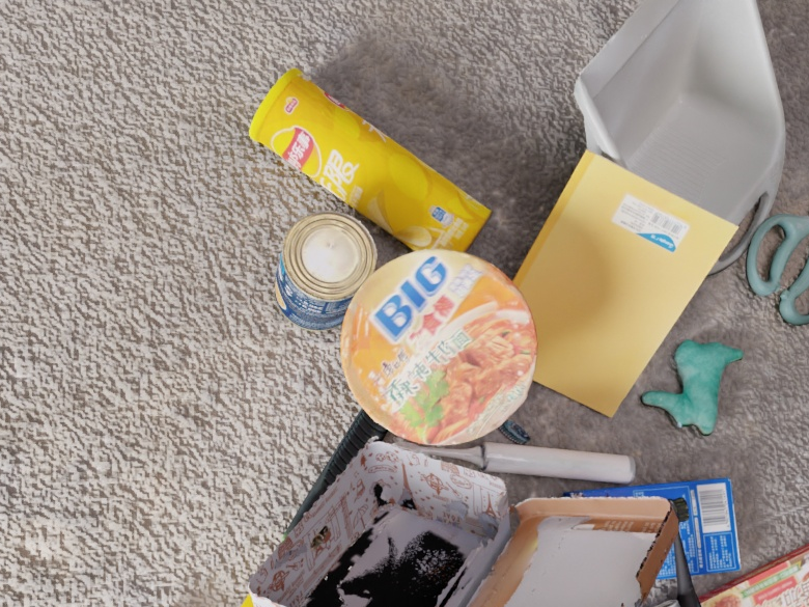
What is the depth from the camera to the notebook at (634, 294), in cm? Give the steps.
Edge pixels: (659, 186), (546, 388)
True size parallel to the image plane ~ 20.0 cm
Apparent size = sqrt((659 - 546)**2 + (388 - 186)**2) = 231 px
Focal length ~ 950 px
Distance = focal length * true size / apparent size = 950 * 20.0 / 231 = 82.3 cm
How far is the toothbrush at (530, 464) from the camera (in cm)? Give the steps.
Edge pixels: (396, 444), (635, 465)
True size parallel to the image plane ~ 21.2 cm
Apparent size = sqrt((635 - 396)**2 + (465 - 444)**2) = 240 px
Distance = focal length * true size / apparent size = 950 * 21.2 / 240 = 83.9 cm
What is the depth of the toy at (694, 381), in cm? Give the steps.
Edge pixels: (712, 342), (679, 427)
True size parallel to the image plane ~ 8.6 cm
Apparent size = sqrt((712 - 679)**2 + (427 - 342)**2) = 91 px
Distance = focal length * true size / apparent size = 950 * 8.6 / 91 = 89.8 cm
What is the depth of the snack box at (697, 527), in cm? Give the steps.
Edge pixels: (564, 494), (730, 479)
True size parallel to the image plane ~ 15.0 cm
Apparent size = sqrt((730 - 564)**2 + (494 - 479)**2) = 167 px
Distance = focal length * true size / apparent size = 950 * 15.0 / 167 = 85.3 cm
